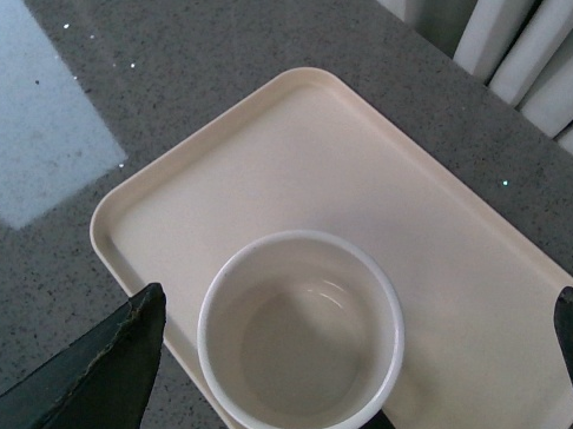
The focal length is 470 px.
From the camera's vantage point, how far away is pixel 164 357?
29.6 cm

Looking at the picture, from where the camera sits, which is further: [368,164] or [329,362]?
[368,164]

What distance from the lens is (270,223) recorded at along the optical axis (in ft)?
1.086

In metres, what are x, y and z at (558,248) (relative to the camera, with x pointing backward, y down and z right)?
(-0.318, 0.024, 0.192)

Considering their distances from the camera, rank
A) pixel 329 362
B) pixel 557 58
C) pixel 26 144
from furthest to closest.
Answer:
pixel 26 144, pixel 557 58, pixel 329 362

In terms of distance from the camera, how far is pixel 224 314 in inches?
9.76

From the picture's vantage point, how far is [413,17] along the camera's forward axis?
414 millimetres

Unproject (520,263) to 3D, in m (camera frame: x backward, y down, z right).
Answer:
(-0.312, 0.034, 0.161)

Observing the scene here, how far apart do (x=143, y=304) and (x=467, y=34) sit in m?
0.364

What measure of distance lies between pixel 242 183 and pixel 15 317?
0.167 meters

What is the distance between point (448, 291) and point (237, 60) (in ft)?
0.832

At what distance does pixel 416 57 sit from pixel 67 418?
15.57 inches

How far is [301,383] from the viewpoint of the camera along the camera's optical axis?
28.4 cm

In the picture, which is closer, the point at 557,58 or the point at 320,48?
the point at 557,58

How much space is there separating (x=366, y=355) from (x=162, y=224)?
16.3 cm

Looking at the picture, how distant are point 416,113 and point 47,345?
307mm

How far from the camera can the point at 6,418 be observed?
67 mm

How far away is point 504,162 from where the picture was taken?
0.349 m

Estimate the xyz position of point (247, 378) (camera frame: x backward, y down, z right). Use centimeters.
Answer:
(-28.4, 9.7, -2.3)

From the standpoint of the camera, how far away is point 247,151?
0.357 metres

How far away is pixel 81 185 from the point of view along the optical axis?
0.350m

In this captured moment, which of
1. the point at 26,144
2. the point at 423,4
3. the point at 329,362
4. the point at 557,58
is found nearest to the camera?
the point at 329,362
